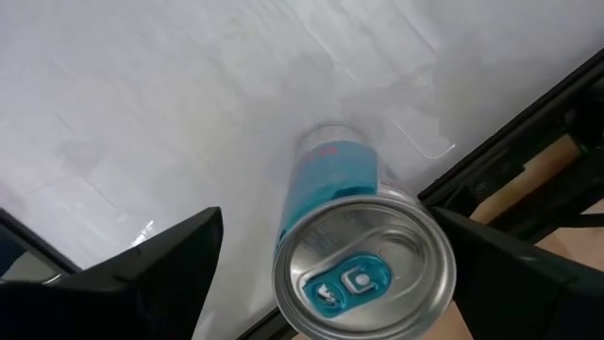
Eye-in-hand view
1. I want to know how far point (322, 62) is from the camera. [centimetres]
~18.9 centimetres
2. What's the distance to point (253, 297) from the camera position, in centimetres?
~24.1 centimetres
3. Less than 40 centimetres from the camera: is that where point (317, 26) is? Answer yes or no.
Yes
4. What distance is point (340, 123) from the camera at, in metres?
~0.198 metres
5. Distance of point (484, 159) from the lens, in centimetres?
~19.0 centimetres
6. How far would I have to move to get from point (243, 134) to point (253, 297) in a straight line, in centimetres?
~13.0 centimetres
